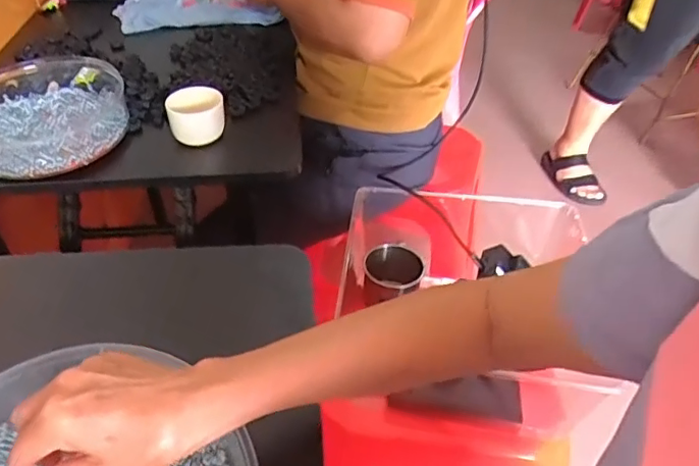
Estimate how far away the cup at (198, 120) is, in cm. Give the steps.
Edge pixels: (195, 86), (195, 147)
Real size ≈ 7.5 cm
Apparent size = 147 − 86 = 61 px
Focal length ≈ 570 px
Depth = focal length × real size / apparent size = 570 × 7.5 / 61 = 70.1 cm
